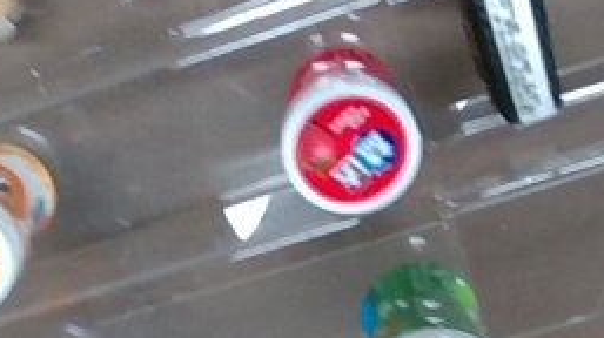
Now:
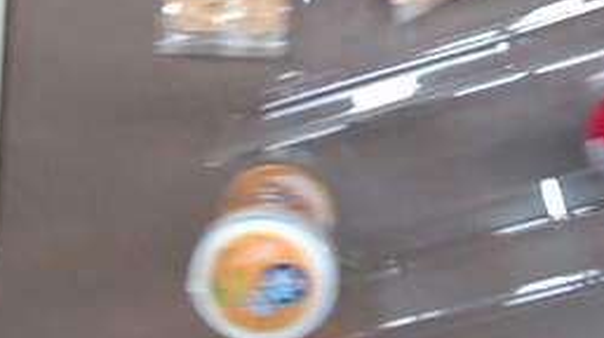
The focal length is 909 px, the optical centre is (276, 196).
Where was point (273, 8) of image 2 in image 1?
out of view
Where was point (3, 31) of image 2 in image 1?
out of view
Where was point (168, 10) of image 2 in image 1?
out of view
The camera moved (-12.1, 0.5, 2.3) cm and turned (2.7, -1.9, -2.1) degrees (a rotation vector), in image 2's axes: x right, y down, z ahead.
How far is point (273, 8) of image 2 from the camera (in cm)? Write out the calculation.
In image 1: out of view, so can't triangulate
Estimated depth ≈ 44.0 cm
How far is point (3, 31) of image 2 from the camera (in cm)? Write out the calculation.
In image 1: out of view, so can't triangulate
Estimated depth ≈ 50.9 cm
